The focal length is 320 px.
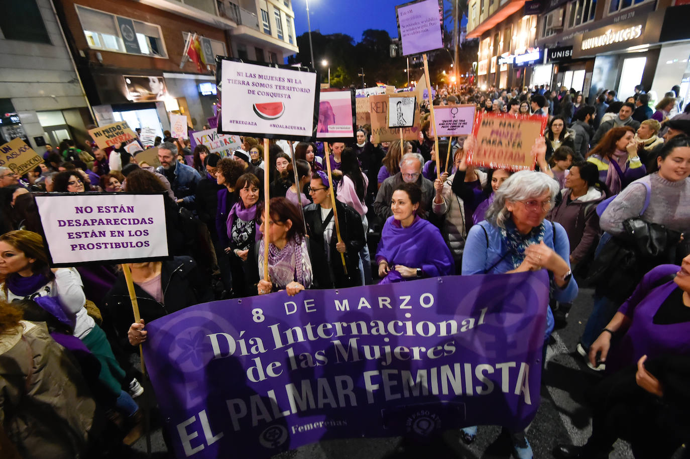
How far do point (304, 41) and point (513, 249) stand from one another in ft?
236

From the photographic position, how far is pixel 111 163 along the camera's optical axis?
23.4ft

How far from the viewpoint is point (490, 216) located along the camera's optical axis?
2.25 meters

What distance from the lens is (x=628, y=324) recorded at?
208 cm

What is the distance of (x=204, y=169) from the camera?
710 centimetres

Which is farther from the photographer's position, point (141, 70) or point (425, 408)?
point (141, 70)

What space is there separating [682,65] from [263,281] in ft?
55.4

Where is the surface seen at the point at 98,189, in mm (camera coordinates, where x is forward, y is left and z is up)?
(5754, 4387, 711)

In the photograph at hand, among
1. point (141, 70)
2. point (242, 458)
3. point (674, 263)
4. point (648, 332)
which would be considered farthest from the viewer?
point (141, 70)

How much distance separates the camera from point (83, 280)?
3.10 meters

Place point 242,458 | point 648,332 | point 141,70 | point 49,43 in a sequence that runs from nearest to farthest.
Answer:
point 648,332, point 242,458, point 49,43, point 141,70

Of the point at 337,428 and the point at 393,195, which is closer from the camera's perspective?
the point at 337,428

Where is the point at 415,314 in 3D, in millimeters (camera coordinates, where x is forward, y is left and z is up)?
(1934, -419, -506)

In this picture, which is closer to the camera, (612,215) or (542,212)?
(542,212)

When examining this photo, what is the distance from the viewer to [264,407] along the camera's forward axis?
2.09m

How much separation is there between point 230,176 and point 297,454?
3182 mm

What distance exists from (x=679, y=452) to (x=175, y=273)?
3937 millimetres

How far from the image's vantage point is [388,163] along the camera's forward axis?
5.17 m

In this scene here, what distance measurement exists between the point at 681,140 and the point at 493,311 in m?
2.04

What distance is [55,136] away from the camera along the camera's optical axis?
11992 millimetres

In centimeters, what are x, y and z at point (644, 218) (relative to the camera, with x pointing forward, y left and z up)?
(261, -242, 9)

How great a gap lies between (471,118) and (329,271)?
3341mm

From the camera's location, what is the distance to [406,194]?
2621mm
